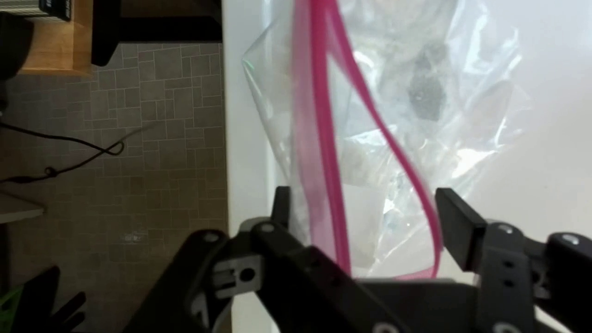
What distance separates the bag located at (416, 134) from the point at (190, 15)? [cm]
About 110.6 cm, straight-line.
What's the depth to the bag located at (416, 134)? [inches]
Roughly 9.5 in from the viewpoint.
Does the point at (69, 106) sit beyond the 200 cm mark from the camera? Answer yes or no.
no
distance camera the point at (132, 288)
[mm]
1320 mm from the camera.
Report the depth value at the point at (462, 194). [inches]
I'd say 9.5 in.
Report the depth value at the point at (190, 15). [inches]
I'd say 44.6 in.
